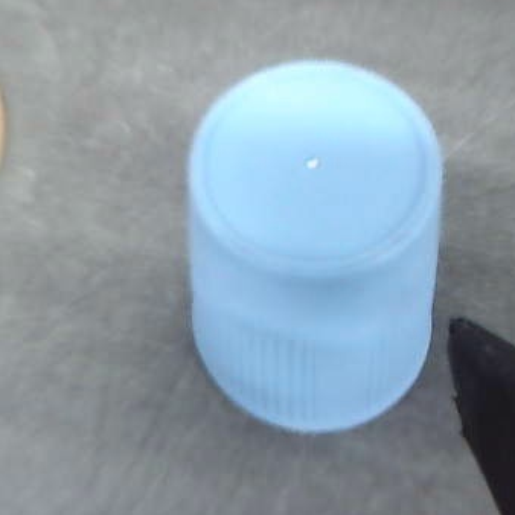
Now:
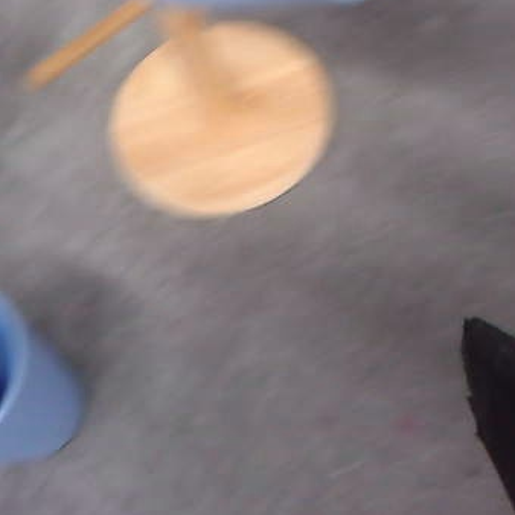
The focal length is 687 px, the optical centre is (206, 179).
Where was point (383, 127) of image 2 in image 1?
[83, 125]
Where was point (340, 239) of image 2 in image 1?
[35, 313]
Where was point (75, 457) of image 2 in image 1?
out of view
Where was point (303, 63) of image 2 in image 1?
out of view
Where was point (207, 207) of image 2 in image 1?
out of view
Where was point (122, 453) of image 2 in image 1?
out of view
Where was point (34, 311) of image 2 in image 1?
out of view
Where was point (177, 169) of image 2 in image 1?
out of view
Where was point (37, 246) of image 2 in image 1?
out of view
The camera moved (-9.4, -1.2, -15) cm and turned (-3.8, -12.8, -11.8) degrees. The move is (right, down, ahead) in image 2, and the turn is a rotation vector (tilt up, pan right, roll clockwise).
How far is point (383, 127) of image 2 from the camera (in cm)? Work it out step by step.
In image 1: (83, 125)
Lens distortion: small
With the camera's turn undone = (83, 125) rotated by (3.8, 12.8, 11.8) degrees = (255, 72)
Disparity in x = 255 - 383 = -128 px
Pixels from centre = 255 - 206 = 49 px
Depth = (focal length * move right - pixels from centre * move ahead) / disparity = (687 * (-9.4) - 49 * (-15)) / (-128) = (-6457.8 - (-735)) / (-128) = -5722.8 / (-128) = 44.7 cm
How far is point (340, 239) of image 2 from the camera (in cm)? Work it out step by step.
In image 1: (35, 313)
Lens distortion: small
With the camera's turn undone = (35, 313) rotated by (3.8, 12.8, 11.8) degrees = (174, 242)
Disparity in x = 174 - 340 = -166 px
Pixels from centre = 174 - 206 = -32 px
Depth = (focal length * move right - pixels from centre * move ahead) / disparity = (687 * (-9.4) - (-32) * (-15)) / (-166) = (-6457.8 - 480) / (-166) = -6937.8 / (-166) = 41.8 cm
